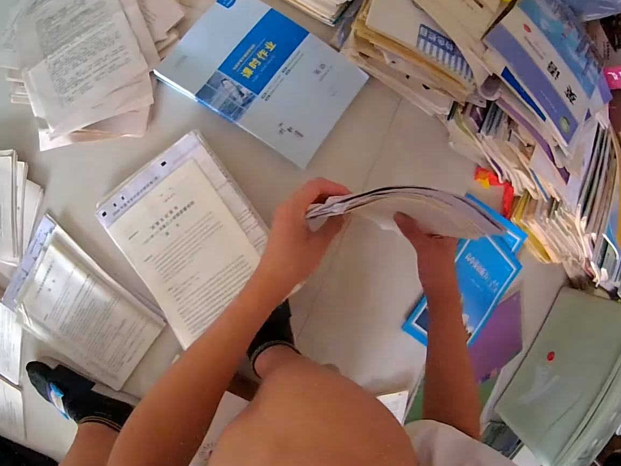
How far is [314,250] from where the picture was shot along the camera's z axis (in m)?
0.381

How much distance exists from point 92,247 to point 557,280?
3.736 feet

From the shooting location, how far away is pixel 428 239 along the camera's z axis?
43.8 centimetres

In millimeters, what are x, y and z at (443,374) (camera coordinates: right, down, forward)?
(197, 205, 426)

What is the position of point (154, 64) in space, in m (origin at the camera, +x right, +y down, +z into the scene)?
(-0.246, -0.273, 0.436)

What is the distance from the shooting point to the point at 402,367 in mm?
672

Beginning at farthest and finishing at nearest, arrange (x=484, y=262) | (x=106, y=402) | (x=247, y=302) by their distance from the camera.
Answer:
(x=484, y=262), (x=106, y=402), (x=247, y=302)

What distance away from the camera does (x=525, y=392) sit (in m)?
0.705

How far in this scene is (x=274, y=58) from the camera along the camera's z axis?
19.43 inches

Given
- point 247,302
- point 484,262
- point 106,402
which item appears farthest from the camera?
point 484,262

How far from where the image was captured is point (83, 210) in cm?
45.5

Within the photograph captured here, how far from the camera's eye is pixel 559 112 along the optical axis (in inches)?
15.30

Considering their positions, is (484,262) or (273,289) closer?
(273,289)

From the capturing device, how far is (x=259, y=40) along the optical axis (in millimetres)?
482

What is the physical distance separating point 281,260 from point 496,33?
1.525 ft

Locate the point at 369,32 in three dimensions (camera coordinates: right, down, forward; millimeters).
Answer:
(87, -292, 413)

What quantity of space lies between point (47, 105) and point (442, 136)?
722mm

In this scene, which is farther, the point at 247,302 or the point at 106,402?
the point at 106,402

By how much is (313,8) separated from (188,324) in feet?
1.853

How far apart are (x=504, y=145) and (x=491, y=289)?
353 millimetres

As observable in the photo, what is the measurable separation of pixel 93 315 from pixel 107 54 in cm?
44.5

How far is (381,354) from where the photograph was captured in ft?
2.143
